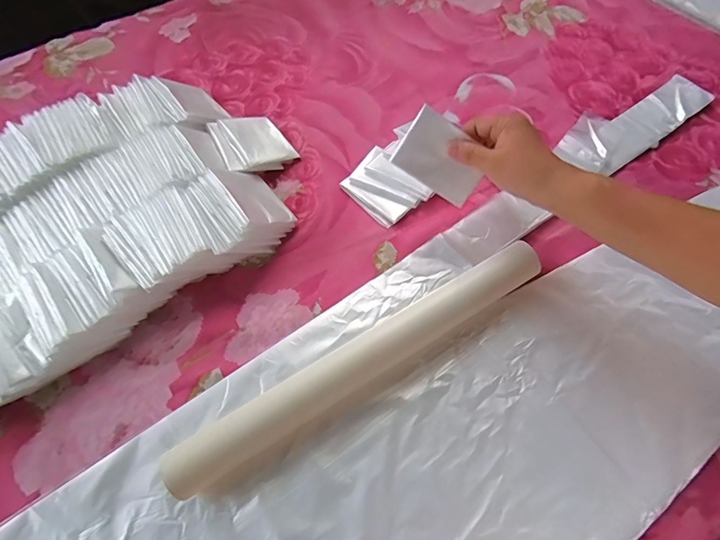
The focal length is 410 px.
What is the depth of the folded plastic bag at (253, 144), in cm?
49.3
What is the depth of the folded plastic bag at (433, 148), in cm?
39.5
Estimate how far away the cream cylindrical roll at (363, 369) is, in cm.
36.3
